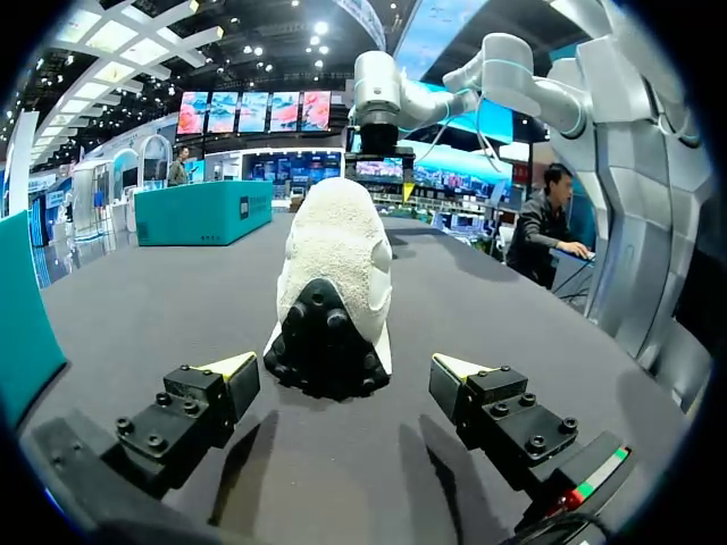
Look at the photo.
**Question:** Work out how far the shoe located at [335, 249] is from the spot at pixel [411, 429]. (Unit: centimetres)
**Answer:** 11.1 cm.

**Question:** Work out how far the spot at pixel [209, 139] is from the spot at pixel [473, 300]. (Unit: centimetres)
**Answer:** 619.6 cm.

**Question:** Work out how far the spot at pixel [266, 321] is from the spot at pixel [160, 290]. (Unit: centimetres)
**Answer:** 18.3 cm.

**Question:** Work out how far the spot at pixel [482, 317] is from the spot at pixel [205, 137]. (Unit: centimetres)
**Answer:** 621.7 cm.

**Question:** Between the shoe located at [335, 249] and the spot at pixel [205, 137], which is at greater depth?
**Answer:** The spot at pixel [205, 137].

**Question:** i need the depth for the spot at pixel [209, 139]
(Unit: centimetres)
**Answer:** 424.0 cm.

